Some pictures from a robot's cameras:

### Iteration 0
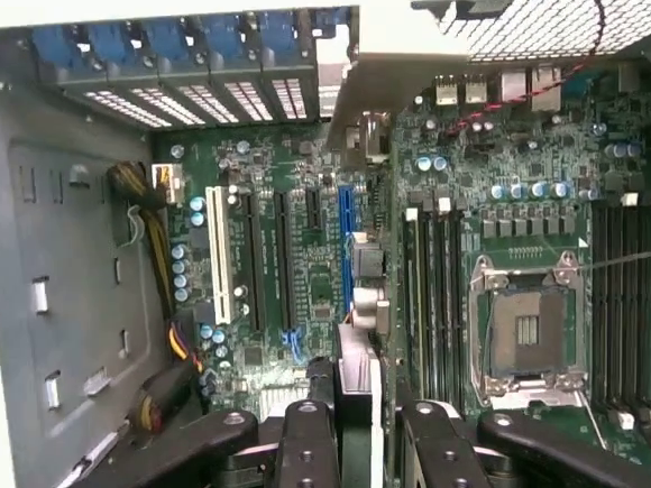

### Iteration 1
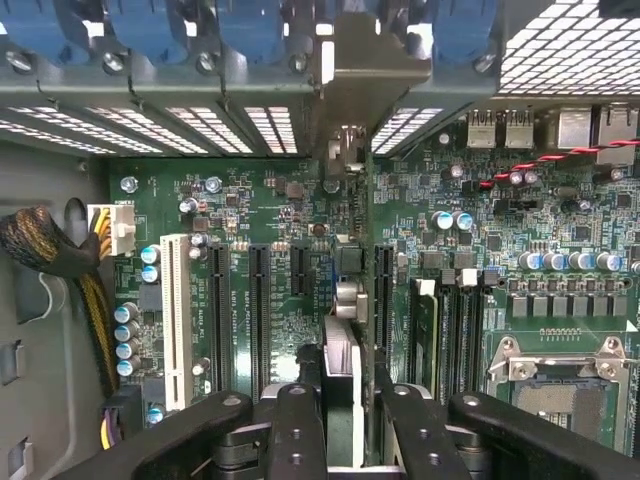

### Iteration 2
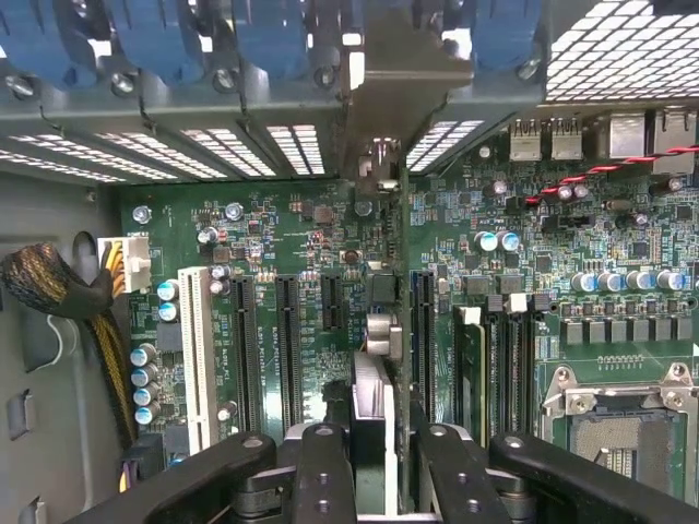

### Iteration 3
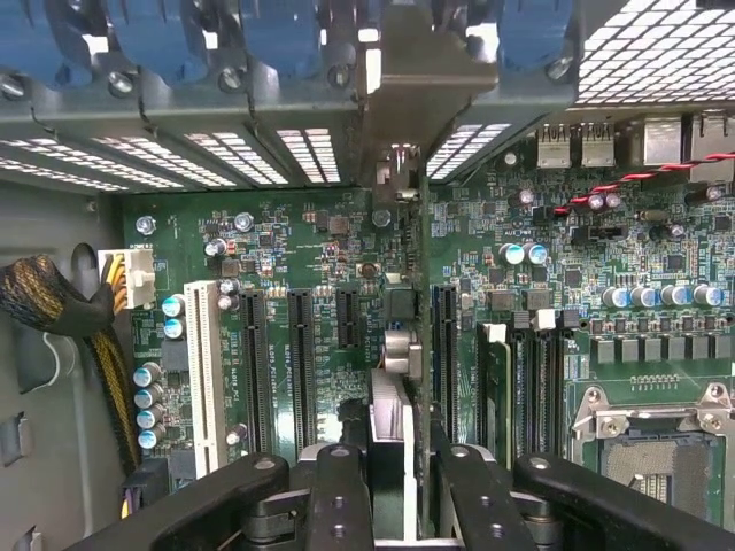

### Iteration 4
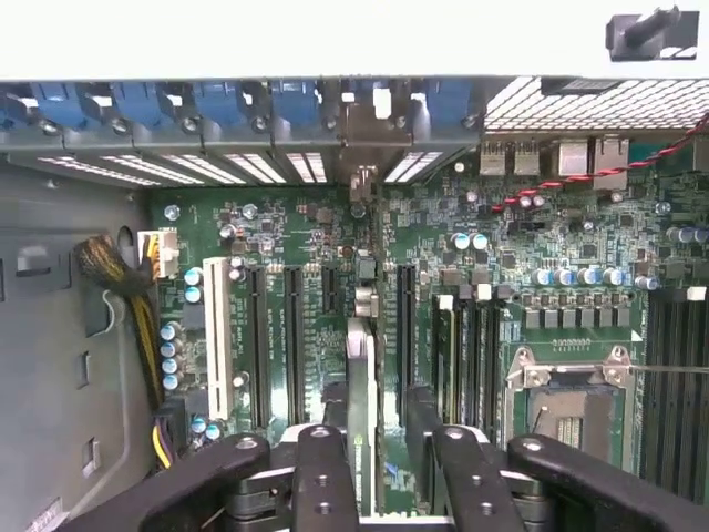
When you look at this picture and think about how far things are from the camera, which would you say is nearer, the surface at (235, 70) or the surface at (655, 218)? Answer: The surface at (235, 70)
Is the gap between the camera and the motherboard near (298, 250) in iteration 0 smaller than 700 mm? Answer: Yes
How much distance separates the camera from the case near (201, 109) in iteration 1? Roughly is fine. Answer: 103 mm
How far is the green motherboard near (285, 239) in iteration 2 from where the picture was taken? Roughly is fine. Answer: 196 mm
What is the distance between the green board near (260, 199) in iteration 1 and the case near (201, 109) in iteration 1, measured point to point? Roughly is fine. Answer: 93 mm
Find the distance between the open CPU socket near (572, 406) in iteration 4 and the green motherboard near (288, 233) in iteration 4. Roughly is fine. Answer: 188 mm
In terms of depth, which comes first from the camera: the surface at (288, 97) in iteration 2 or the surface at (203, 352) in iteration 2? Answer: The surface at (288, 97) in iteration 2
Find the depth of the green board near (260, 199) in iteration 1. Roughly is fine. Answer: 196 mm
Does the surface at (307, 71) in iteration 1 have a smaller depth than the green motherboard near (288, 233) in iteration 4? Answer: Yes
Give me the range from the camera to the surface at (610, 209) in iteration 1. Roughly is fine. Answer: 199 mm
